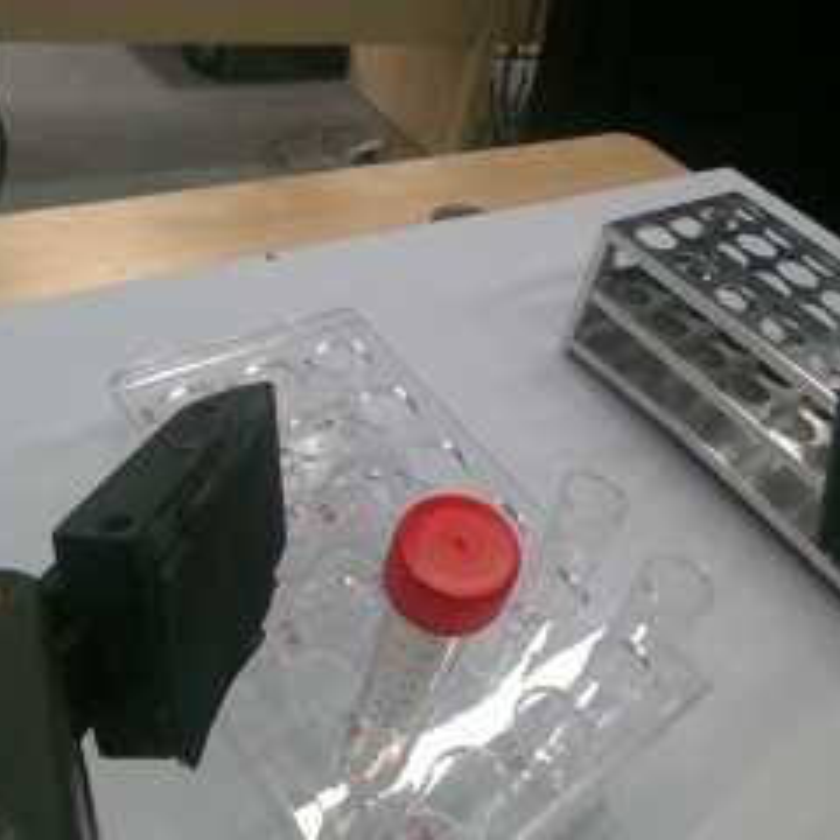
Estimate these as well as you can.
Q: width of the red cap at column 453, row 561?
A: 2.0 cm
Q: What's the distance to the red cap at column 453, row 561 from the camera position?
A: 11.8 cm
